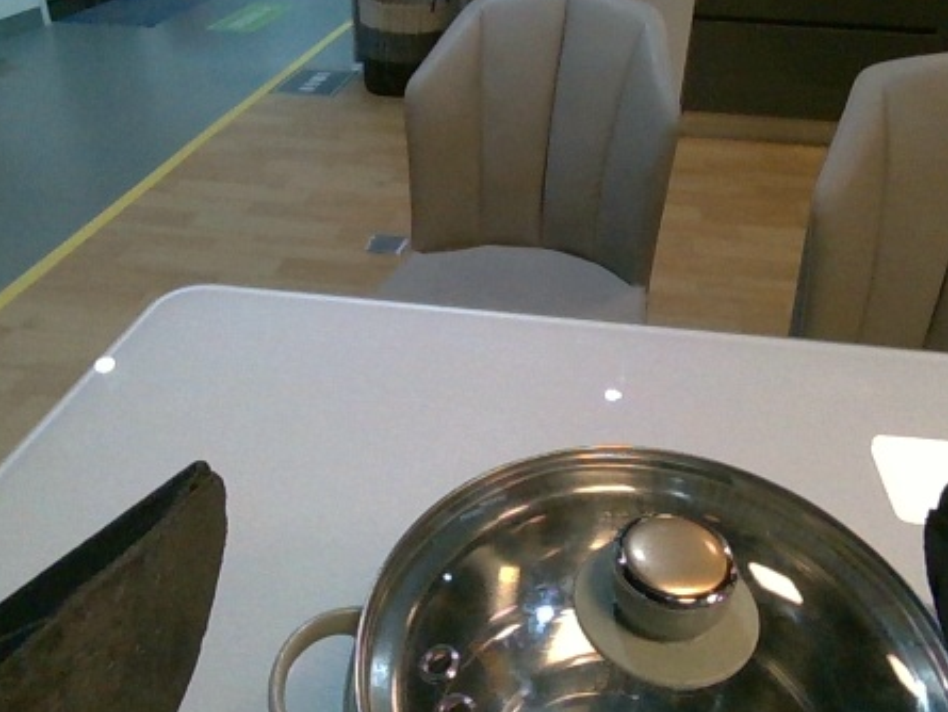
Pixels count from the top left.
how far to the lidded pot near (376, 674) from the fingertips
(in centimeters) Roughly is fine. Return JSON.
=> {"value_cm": 27}
